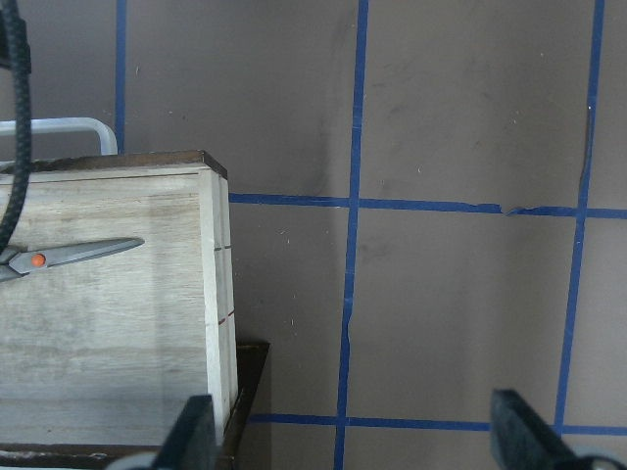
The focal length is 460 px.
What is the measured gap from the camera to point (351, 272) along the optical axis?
1.576 feet

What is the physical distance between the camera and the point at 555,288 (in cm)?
48.1

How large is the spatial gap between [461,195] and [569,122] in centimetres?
13.1

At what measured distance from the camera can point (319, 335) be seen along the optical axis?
48.8 cm

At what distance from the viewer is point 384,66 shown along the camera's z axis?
1.503 feet

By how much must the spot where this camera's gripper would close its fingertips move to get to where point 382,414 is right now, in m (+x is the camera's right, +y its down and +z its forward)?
(0.062, 0.136, 0.336)

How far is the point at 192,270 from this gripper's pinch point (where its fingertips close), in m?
0.23

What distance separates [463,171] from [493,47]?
12.7 centimetres

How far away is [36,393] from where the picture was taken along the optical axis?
1.185 feet

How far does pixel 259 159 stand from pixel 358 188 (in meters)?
0.11

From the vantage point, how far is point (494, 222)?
474 millimetres

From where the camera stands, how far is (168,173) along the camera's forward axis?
321 millimetres

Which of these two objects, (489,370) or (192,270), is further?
(489,370)

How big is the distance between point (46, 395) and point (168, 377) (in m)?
0.10

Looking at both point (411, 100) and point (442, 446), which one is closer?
point (411, 100)

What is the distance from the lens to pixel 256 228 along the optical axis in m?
0.48

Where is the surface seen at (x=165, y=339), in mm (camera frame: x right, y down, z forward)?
(-119, 81, 361)

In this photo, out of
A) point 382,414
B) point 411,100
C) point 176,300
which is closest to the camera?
point 176,300

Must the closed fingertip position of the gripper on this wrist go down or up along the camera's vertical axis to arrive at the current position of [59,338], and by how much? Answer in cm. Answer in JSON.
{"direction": "down", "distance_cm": 2.3}

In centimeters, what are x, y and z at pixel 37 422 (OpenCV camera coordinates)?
(-22.1, 14.9, 36.1)

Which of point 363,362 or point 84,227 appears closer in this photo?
point 84,227

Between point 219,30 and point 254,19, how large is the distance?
3.6 cm

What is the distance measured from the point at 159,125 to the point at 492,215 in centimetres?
35.6

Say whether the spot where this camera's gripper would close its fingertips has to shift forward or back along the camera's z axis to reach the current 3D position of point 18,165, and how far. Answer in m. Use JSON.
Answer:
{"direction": "forward", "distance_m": 0.077}

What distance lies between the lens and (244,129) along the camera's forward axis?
46.5 centimetres

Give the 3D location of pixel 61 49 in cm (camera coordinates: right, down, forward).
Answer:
(-25.7, -19.0, 45.8)

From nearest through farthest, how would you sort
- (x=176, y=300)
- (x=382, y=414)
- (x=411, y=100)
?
(x=176, y=300) → (x=411, y=100) → (x=382, y=414)
